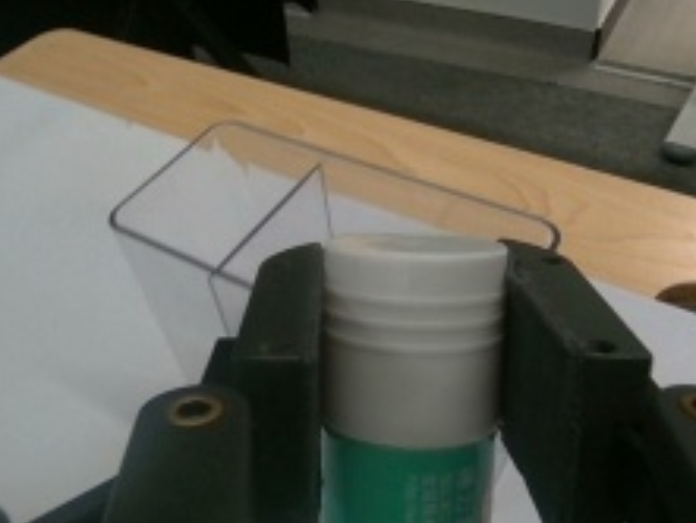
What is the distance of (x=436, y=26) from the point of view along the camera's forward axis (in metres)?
1.724

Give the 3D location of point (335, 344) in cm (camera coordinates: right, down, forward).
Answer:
(-0.2, 1.1, 9.2)

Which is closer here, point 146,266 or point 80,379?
point 146,266

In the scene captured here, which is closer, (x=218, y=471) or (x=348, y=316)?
(x=218, y=471)

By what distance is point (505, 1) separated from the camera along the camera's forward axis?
63.44 inches

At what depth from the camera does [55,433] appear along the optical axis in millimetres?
281

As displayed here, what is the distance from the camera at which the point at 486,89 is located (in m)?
1.549

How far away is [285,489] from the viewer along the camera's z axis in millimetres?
74

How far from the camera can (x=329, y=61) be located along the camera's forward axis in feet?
5.540

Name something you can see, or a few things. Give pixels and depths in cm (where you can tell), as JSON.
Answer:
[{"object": "green-and-white cylindrical glue stick", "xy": [407, 511], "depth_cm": 8.7}, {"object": "clear plastic divided organizer box", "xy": [225, 222]}]

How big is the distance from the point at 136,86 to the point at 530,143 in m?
1.051

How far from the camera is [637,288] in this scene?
0.329m

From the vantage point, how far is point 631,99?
1478 millimetres

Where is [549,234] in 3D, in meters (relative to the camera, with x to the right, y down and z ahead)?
(0.056, -0.007, 0.192)

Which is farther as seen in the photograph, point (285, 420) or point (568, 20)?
point (568, 20)

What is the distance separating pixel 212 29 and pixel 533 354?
1.449 meters

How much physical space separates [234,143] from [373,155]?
0.186 metres

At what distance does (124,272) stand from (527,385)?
0.950 feet
